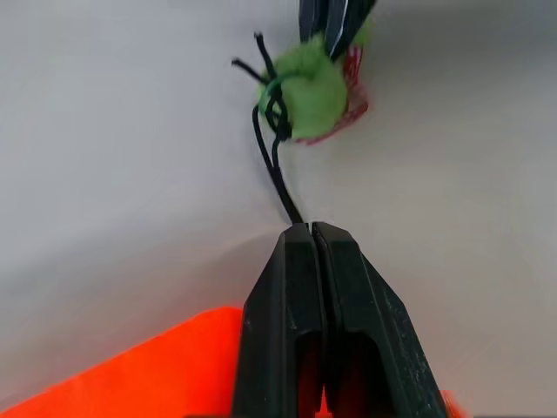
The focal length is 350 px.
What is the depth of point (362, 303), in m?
0.064
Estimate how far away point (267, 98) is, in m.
0.129
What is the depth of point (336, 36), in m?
0.139
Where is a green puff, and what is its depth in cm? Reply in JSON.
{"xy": [314, 87], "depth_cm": 12.9}
